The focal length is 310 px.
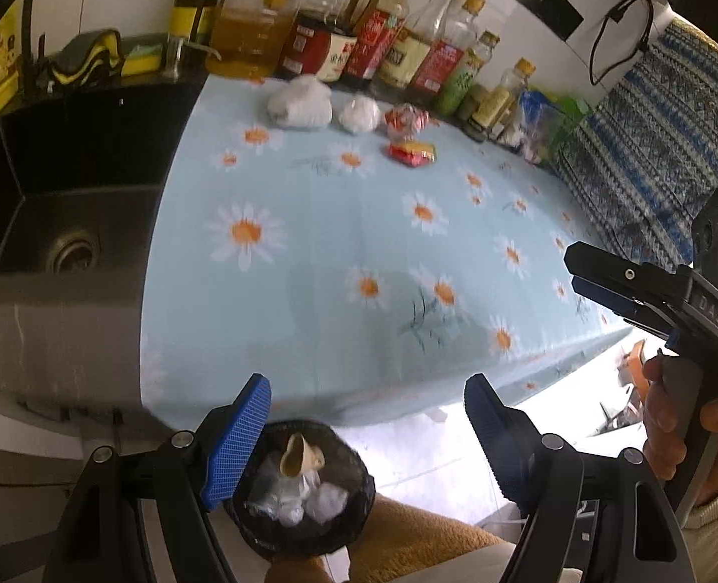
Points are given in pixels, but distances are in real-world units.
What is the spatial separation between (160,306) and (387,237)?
0.197 m

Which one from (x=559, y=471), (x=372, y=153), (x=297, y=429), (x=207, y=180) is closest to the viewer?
(x=559, y=471)

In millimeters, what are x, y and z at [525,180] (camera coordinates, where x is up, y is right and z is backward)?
(231, 338, -536)

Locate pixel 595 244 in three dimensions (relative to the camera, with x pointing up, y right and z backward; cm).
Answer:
(11.8, 55.9, -57.0)

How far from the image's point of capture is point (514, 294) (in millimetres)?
316

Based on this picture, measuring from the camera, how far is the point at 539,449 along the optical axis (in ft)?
0.217

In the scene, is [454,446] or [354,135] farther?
[454,446]

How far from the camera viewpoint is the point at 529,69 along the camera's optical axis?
0.375 meters

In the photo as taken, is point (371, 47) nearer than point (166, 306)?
No

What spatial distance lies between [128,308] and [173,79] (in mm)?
349

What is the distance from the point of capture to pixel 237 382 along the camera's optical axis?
16.9cm

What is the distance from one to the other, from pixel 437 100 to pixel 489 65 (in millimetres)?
146

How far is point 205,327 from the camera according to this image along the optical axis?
17.6 centimetres

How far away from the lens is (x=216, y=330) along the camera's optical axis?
0.586 feet

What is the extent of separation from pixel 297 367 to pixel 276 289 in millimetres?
57

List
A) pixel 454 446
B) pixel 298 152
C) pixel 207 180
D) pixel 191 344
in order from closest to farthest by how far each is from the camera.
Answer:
pixel 191 344
pixel 207 180
pixel 298 152
pixel 454 446

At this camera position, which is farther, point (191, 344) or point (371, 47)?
point (371, 47)

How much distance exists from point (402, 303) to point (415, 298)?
1.5 centimetres

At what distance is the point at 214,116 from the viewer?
277mm

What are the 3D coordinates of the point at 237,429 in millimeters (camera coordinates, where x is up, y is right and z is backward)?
(-42, -38, -84)

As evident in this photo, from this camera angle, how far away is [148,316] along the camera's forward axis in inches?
6.37

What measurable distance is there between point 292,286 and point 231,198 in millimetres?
95

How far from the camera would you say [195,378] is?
15.9cm
